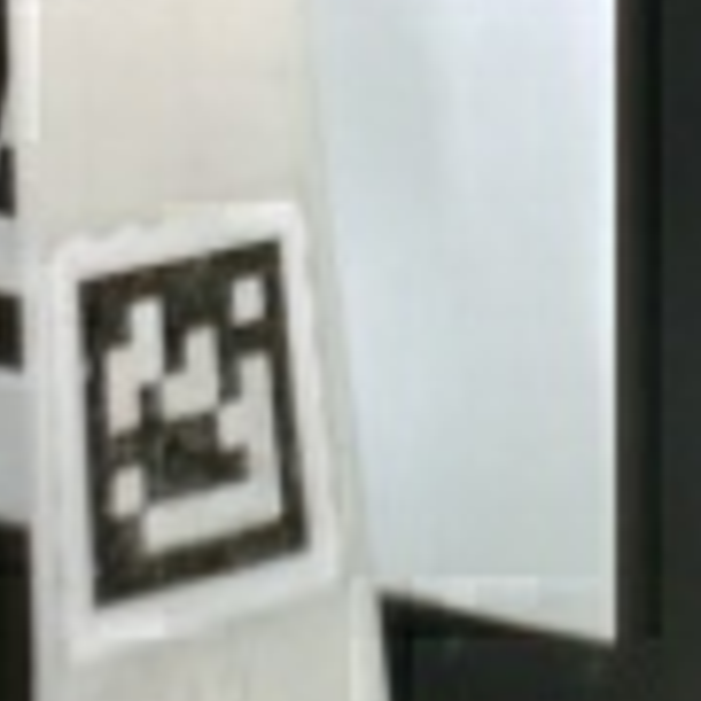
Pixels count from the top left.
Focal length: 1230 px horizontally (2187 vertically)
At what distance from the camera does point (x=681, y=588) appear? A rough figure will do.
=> Depth: 146mm.
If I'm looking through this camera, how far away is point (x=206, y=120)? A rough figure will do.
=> It's 127mm away.
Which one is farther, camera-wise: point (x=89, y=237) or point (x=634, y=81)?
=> That's point (x=634, y=81).
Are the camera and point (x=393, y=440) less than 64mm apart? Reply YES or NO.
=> NO
